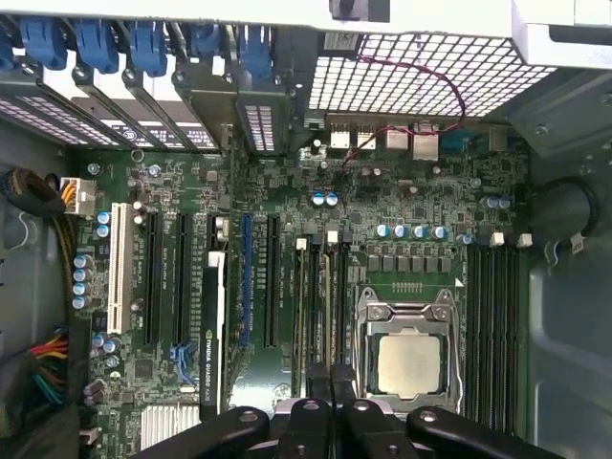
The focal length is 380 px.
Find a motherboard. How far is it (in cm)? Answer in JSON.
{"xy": [239, 270], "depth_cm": 22.1}
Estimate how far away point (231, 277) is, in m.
0.20
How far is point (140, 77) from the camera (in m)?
0.16
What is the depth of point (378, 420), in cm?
10.4
